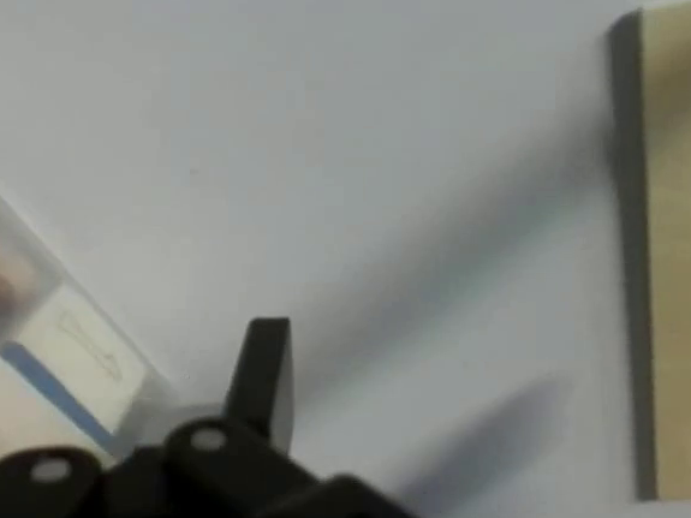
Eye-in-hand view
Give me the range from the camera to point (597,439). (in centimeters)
21.9 centimeters

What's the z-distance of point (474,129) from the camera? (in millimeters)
185 millimeters

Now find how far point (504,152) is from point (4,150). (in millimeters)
108 millimeters

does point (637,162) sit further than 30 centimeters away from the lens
No

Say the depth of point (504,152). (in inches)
7.4 inches

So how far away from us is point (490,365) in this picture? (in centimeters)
21.1 centimeters

